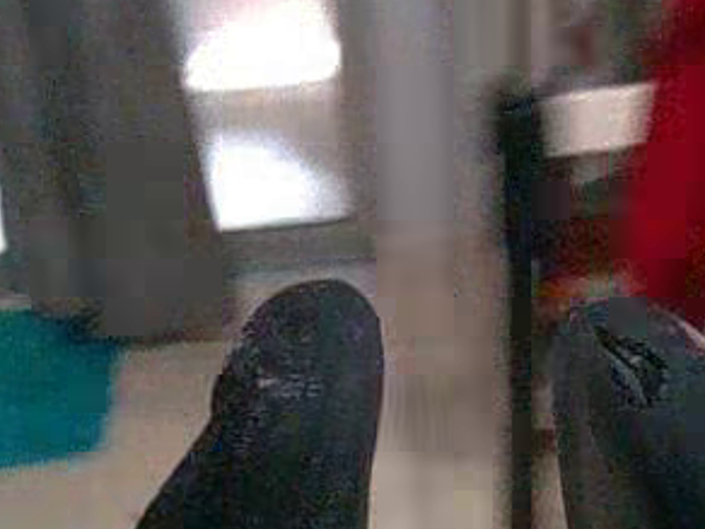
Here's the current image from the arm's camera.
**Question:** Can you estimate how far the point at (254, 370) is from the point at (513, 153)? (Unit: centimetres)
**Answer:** Roughly 36.3cm.

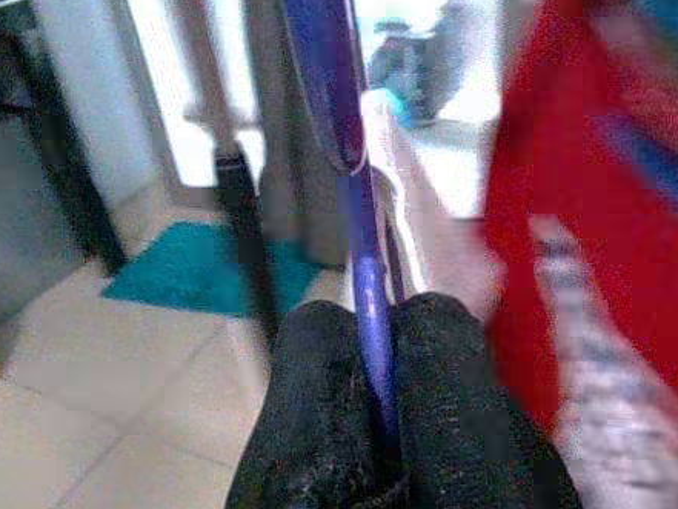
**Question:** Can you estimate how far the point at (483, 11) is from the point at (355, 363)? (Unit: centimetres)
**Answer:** Roughly 121.8cm.

